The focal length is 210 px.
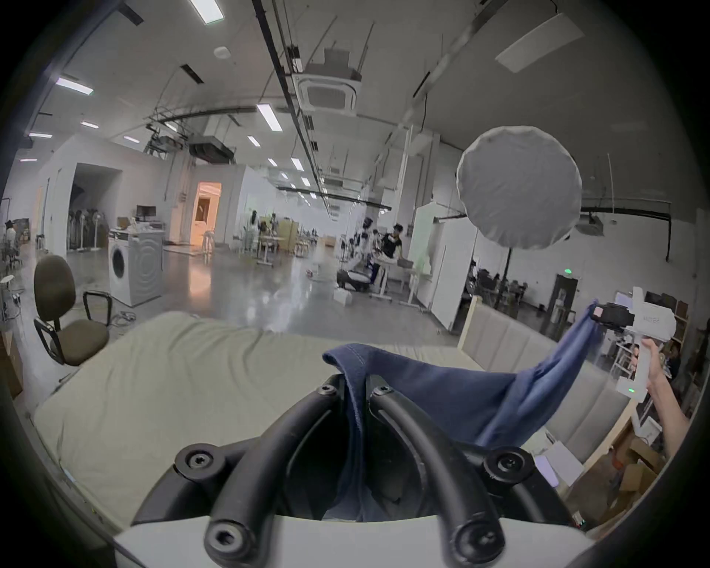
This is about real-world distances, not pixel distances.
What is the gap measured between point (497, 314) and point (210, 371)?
58.51 inches

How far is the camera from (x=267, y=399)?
649 millimetres

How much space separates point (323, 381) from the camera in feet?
2.761

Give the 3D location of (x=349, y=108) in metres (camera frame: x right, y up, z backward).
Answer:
(-0.094, 2.786, -2.565)

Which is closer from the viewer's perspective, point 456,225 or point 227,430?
point 227,430

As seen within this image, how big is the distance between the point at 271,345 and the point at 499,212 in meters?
1.553

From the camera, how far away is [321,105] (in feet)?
8.230

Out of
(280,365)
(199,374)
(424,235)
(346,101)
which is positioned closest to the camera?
(199,374)

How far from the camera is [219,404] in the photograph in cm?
55.0

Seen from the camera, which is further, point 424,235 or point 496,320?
point 424,235

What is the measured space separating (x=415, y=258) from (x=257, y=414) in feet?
13.874

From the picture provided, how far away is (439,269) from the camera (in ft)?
11.909

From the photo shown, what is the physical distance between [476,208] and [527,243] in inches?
16.51

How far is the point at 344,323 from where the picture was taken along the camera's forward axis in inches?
111.49

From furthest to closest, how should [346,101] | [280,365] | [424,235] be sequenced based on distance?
1. [424,235]
2. [346,101]
3. [280,365]

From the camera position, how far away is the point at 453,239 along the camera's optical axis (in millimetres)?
3181

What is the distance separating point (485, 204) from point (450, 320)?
7.368ft

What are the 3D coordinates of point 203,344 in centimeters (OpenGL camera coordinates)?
(-74.8, -29.6, -84.0)

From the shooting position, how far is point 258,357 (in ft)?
2.934

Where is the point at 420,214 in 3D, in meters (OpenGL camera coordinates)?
(1.477, 1.606, -4.473)

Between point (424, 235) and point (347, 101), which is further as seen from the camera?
point (424, 235)

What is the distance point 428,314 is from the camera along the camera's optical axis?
3939 mm

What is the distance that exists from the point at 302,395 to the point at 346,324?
209.9cm
